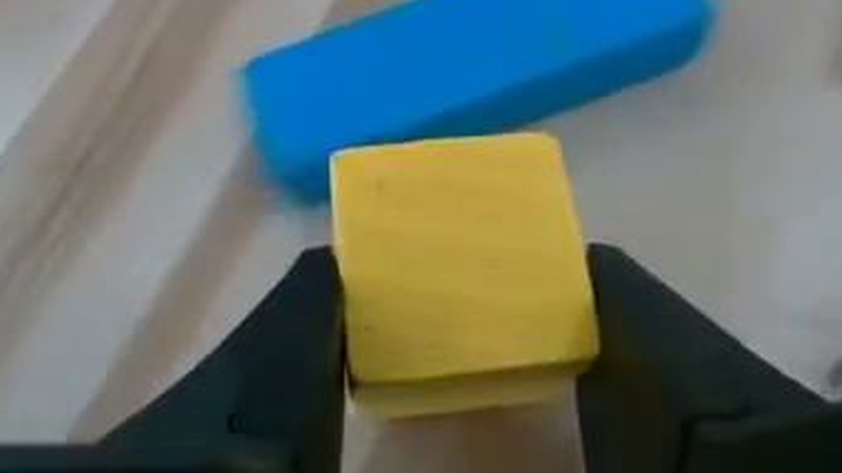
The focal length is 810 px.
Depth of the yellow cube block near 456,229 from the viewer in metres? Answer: around 0.096 m
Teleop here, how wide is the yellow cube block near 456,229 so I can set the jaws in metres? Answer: around 0.028 m
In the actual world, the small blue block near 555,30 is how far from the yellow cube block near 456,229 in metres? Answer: around 0.048 m
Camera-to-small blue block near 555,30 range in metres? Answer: around 0.129 m
